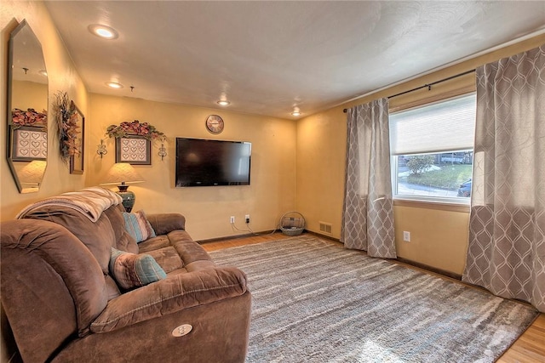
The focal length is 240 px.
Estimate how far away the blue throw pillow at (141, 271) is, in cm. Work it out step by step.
Opposite edges: (110, 272), (166, 272)
Actual span ≈ 29.6 cm
Span in pixels = 166 − 110 = 56 px
Depth = focal length × actual span ÷ span in pixels = 240 × 29.6 ÷ 56 = 126.9 cm
